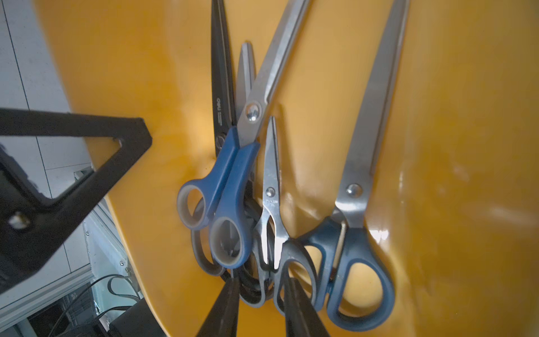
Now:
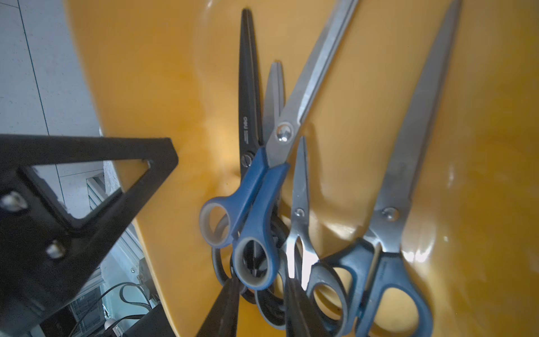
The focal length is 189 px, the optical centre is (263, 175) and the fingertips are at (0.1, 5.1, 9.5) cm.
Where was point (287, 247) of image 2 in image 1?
[260, 226]
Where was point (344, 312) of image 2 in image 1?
[313, 287]
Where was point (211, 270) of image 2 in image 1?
[190, 253]
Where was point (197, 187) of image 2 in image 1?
[175, 170]
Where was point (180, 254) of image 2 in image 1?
[161, 236]
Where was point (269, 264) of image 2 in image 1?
[241, 242]
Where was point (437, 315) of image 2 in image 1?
[398, 287]
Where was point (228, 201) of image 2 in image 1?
[203, 182]
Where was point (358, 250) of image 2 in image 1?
[326, 228]
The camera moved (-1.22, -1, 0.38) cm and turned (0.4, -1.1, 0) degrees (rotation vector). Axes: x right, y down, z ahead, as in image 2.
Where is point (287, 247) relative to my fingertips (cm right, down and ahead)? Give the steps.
Same point in image 1: (260, 226)
Lens distortion: small, but non-square pixels can throw off triangulation
Estimated depth: about 12.0 cm
Right of the camera: about 1.6 cm
Down from the camera: about 4.2 cm
Offset = (right, down, depth) - fingertips = (1.6, 4.2, 12.0) - (0.1, 5.1, 9.5) = (1.5, -0.9, 2.5) cm
Is that point where the fingertips would close? no
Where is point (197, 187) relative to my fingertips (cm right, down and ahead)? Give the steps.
Same point in image 1: (175, 170)
Lens distortion: small, but non-square pixels can throw off triangulation
Estimated depth: about 14.0 cm
Right of the camera = (x - centre x) * depth / focal length = (197 - 263) * 14.0 / 189 = -4.9 cm
Down from the camera = (y - centre y) * depth / focal length = (187 - 175) * 14.0 / 189 = 0.9 cm
Offset = (right, down, depth) - fingertips = (-4.9, 0.9, 14.0) - (0.1, 5.1, 9.5) = (-5.0, -4.2, 4.5) cm
Is that point where the fingertips would close? no
